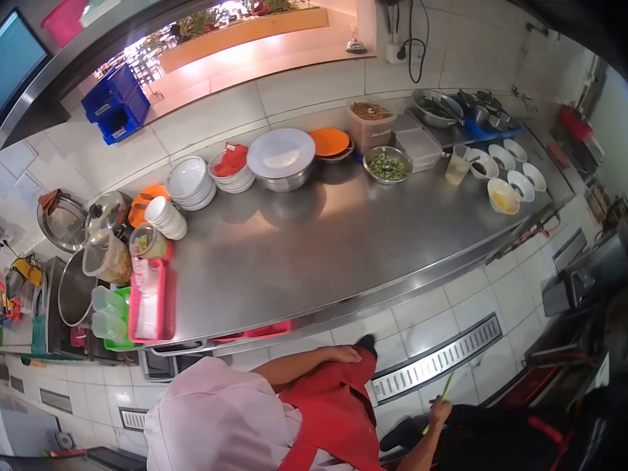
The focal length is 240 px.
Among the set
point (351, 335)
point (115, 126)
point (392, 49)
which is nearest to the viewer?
point (115, 126)

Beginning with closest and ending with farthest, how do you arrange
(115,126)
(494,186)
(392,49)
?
1. (115,126)
2. (392,49)
3. (494,186)

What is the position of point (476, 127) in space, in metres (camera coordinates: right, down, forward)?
(0.715, -0.461, 0.799)

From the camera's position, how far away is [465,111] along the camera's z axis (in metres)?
0.817

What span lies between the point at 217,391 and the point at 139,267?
0.625 meters

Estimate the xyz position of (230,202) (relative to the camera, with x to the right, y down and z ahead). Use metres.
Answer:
(-0.309, -0.122, 0.855)

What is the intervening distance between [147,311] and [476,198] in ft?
4.136

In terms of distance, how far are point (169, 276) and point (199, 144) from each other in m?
0.492

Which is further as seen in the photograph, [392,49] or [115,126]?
[392,49]

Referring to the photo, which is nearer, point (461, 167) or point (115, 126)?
point (115, 126)

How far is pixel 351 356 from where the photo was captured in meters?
0.613

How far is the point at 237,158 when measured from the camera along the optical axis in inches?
29.19

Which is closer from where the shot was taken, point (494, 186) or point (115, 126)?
point (115, 126)

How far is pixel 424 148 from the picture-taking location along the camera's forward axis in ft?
2.575

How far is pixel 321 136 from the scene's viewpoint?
816mm

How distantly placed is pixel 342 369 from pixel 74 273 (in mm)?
1381

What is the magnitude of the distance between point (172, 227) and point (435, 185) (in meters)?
0.953

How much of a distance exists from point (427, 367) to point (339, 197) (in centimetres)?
119.8

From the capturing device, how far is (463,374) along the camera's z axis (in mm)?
1149

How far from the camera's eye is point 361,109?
77.5 centimetres

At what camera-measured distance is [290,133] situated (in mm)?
753

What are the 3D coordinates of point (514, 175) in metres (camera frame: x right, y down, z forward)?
(0.873, -0.254, 0.751)

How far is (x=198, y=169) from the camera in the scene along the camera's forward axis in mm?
747
